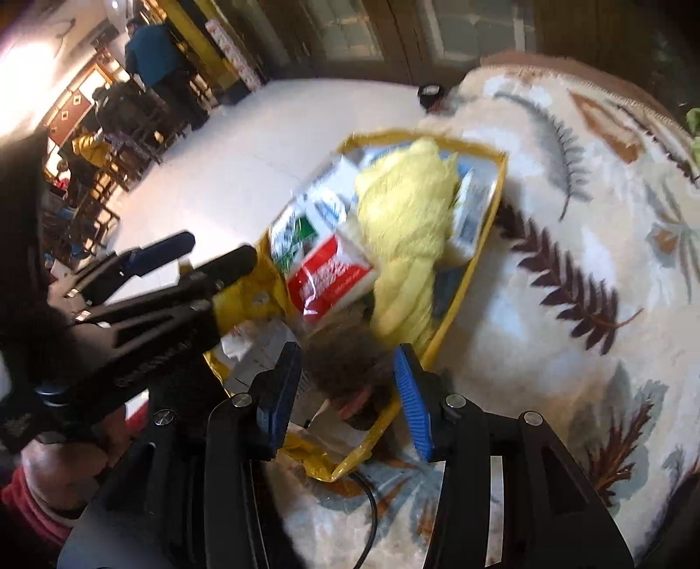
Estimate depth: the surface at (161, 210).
About 1470 mm from the camera.

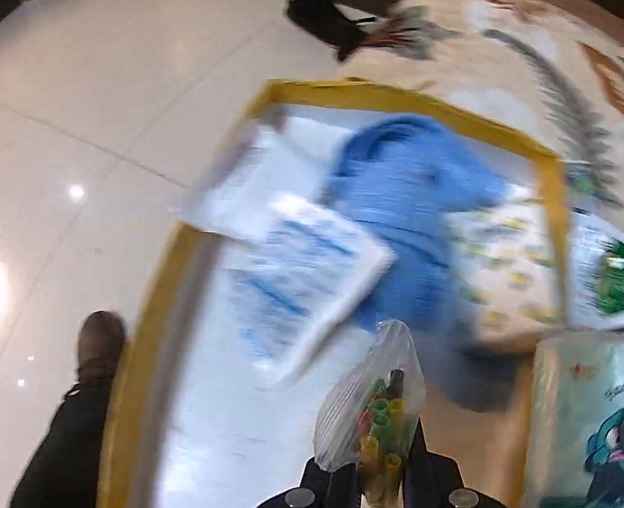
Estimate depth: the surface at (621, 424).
About 83 mm from the camera.

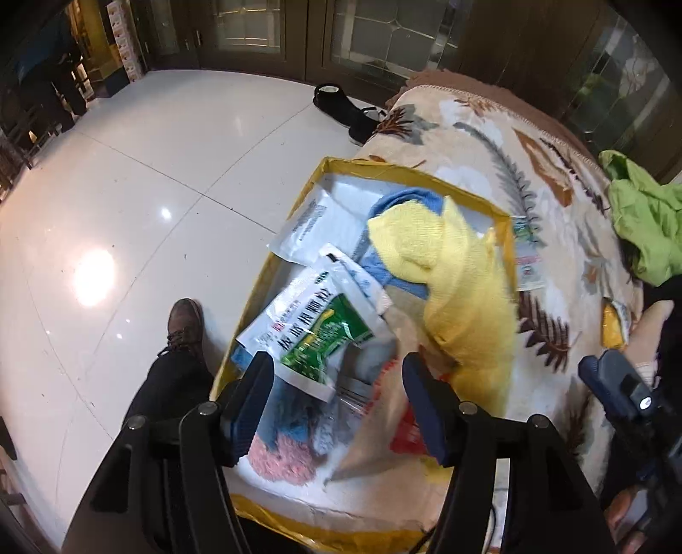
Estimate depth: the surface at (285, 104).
About 898 mm from the camera.

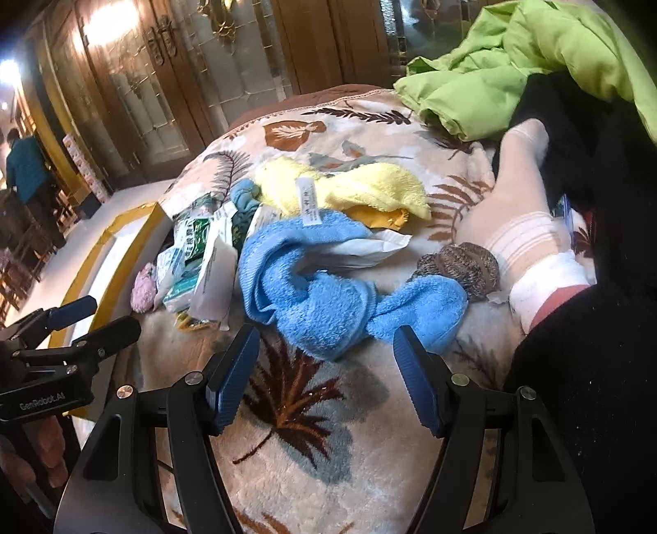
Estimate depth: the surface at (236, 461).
About 138 mm from the camera.

